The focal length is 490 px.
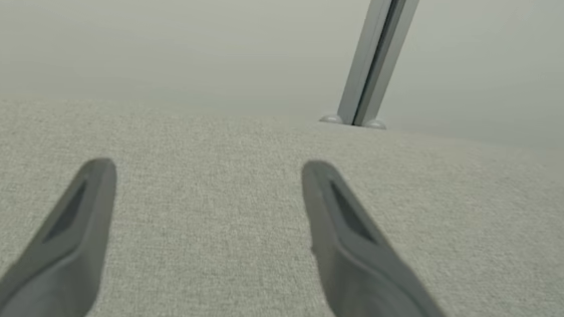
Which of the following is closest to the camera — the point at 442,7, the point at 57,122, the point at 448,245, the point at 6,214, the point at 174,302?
the point at 174,302

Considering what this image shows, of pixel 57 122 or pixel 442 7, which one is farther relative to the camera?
pixel 442 7

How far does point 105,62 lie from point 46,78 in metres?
0.093

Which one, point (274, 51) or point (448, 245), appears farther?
point (274, 51)

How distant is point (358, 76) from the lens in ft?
2.454

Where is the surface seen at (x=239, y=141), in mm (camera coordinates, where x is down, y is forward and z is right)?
(-13, 386, -35)

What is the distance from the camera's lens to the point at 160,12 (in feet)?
2.148

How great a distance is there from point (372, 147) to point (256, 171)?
12.3cm

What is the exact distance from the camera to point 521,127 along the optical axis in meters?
0.825

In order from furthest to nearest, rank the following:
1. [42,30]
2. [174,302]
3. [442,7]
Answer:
1. [442,7]
2. [42,30]
3. [174,302]

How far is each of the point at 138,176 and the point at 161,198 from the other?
0.029 m

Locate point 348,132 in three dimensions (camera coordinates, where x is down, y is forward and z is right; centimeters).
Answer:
(-2.3, 44.6, 5.8)

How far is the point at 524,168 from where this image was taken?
1.475 ft

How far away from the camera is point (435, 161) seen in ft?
1.395

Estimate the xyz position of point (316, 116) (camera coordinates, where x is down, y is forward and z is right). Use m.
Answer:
(-0.065, 0.772, 0.052)

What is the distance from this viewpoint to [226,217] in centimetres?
29.3

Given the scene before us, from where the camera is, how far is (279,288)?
0.833 feet

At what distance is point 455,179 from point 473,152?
0.077 meters

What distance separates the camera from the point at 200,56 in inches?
27.38

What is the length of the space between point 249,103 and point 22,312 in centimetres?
68.0

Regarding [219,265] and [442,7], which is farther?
[442,7]

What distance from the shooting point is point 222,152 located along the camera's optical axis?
14.32 inches
